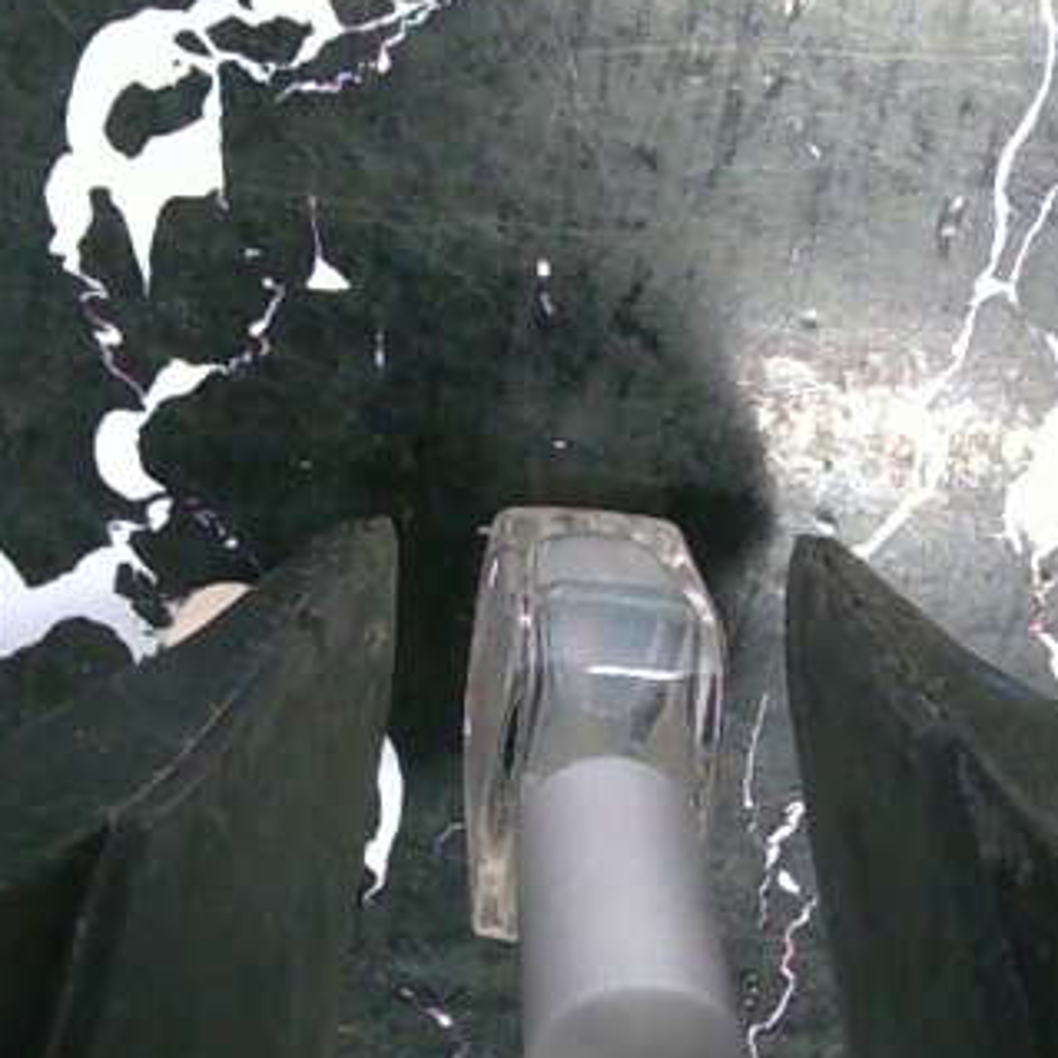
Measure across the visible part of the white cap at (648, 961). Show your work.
Actual size ≈ 1.4 cm
Edge pixels: (526, 967), (725, 958)
Size in the image = sqrt((725 - 526)^2 + (967 - 958)^2) = 199 px
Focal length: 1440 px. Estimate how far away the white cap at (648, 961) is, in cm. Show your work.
Depth = focal length * actual size / size in the image = 1440 * 1.4 / 199 = 10.1 cm
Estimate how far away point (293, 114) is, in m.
0.14
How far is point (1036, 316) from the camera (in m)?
0.16
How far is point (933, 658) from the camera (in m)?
0.11
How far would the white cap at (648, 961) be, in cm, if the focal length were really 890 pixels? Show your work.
Depth = focal length * actual size / size in the image = 890 * 1.4 / 199 = 6.3 cm
